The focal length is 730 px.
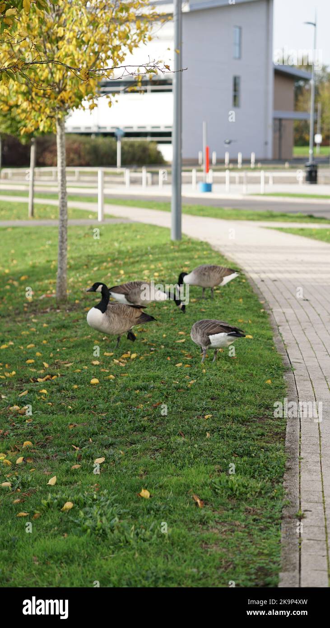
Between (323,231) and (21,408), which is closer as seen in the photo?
(21,408)

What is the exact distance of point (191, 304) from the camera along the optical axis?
1069cm

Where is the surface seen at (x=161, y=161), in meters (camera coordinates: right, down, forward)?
(-0.25, -11.84, 57.22)

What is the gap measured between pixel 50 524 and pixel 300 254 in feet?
39.3

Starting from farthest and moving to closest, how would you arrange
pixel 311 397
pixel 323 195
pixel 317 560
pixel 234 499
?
pixel 323 195 → pixel 311 397 → pixel 234 499 → pixel 317 560

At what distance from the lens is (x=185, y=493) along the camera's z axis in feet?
15.8

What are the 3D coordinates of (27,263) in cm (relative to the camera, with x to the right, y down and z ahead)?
(-304, -112, 1627)

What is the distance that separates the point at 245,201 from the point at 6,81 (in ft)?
83.5

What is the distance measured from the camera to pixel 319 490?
4816 millimetres

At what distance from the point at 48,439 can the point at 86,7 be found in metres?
7.47

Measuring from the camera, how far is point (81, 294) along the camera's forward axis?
1236cm

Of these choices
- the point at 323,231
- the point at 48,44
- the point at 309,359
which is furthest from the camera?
the point at 323,231

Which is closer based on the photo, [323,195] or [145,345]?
[145,345]

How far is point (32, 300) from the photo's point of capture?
12711 millimetres

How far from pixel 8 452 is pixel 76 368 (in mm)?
2282

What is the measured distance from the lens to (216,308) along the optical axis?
10203mm

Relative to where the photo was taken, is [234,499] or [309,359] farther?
[309,359]

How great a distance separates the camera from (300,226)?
68.3 feet

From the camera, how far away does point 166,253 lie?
14.9 meters

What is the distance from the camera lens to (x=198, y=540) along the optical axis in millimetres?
4199

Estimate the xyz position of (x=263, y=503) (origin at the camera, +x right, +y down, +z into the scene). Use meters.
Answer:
(0.63, 1.20, 4.66)

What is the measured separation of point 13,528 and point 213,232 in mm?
15059

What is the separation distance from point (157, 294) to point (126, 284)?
1.38ft
